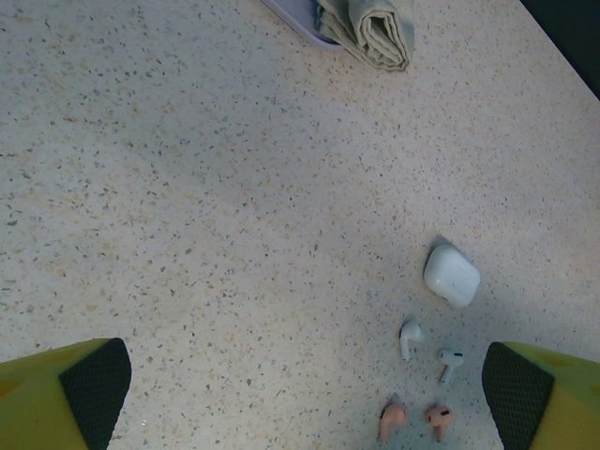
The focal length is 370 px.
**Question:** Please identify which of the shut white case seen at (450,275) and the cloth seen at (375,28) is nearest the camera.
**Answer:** cloth

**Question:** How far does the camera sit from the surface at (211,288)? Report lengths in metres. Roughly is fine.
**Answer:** 0.24

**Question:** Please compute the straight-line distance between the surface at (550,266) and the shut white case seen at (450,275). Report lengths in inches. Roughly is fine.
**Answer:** 8

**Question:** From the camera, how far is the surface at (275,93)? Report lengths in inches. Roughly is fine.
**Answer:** 11

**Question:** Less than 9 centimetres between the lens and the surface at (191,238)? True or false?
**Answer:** False

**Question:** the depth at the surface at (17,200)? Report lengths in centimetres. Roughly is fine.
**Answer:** 19

